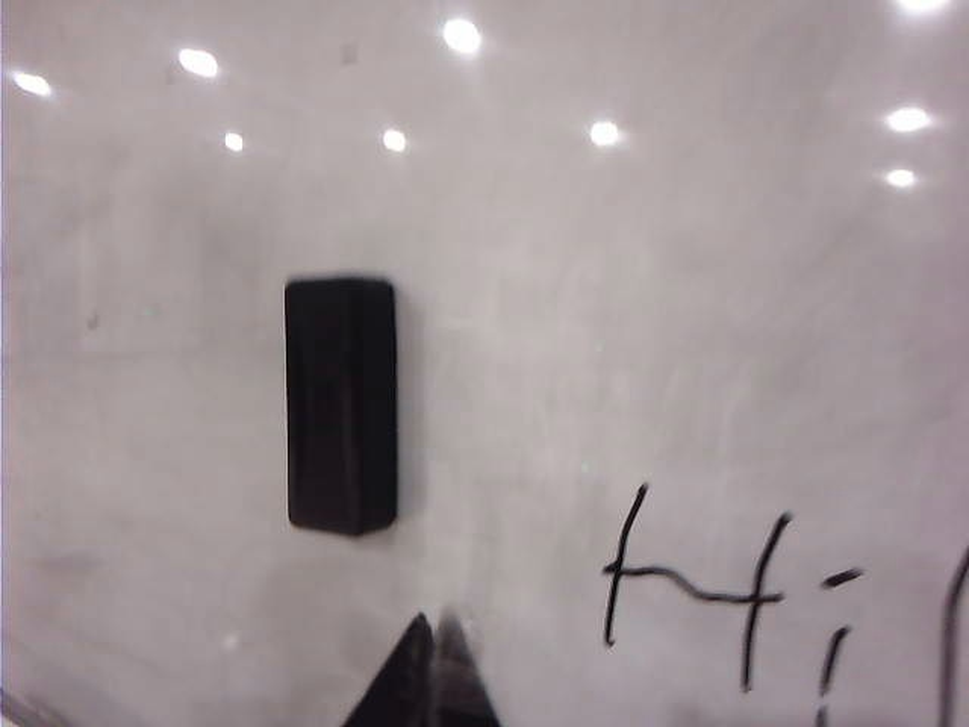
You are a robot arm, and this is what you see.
hmm, the black magnetic whiteboard eraser located at (341, 332)... left of my hand or right?
left
How far away does the black magnetic whiteboard eraser located at (341, 332) sit from the point where this was shot? Roughly is fine.
0.32m
